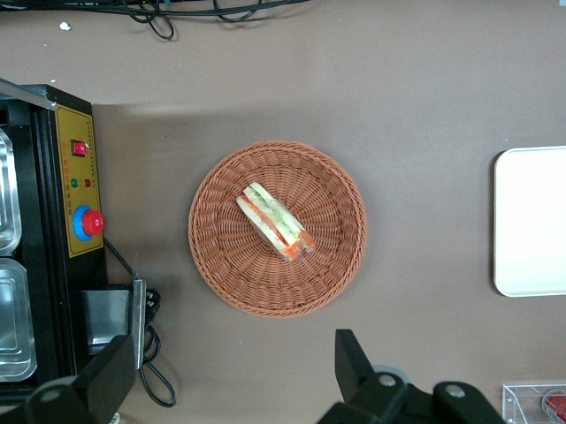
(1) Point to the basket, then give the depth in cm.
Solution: x=277, y=229, 51 cm
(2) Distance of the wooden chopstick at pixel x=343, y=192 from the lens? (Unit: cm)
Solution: I don't see a wooden chopstick.
